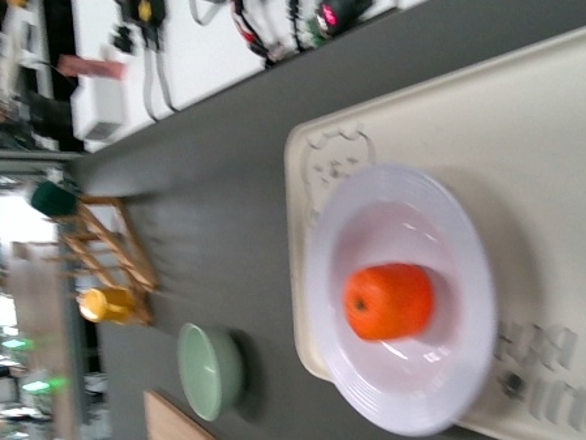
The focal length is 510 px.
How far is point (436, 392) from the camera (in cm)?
39.5
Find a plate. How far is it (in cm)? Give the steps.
Location: (422, 385)
Edges: (362, 168), (440, 429)
Size in pixels = √((440 − 362)² + (429 − 168)²) = 272 px
Actual size ≈ 22.2 cm
Depth = focal length × actual size / size in pixels = 510 × 22.2 / 272 = 41.6 cm
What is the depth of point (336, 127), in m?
0.50
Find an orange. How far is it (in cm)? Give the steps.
Location: (389, 300)
Edges: (345, 309), (435, 295)
Size in pixels = √((435 − 345)² + (309 − 295)²) = 91 px
Actual size ≈ 7.5 cm
Depth = focal length × actual size / size in pixels = 510 × 7.5 / 91 = 42.0 cm
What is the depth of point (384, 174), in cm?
41.3
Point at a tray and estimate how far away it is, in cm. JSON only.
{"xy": [565, 163], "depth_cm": 31.9}
